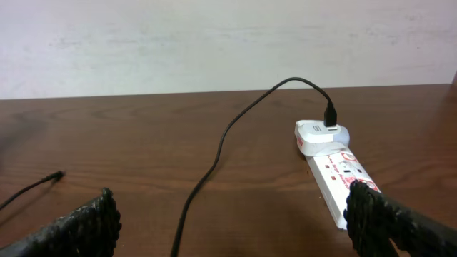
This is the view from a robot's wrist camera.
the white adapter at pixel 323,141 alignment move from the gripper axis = Right: 5 in; down: 3 in.
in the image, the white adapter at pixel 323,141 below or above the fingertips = Above.
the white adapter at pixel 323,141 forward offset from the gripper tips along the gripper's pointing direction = 8 in.
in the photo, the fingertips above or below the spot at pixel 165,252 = Above.
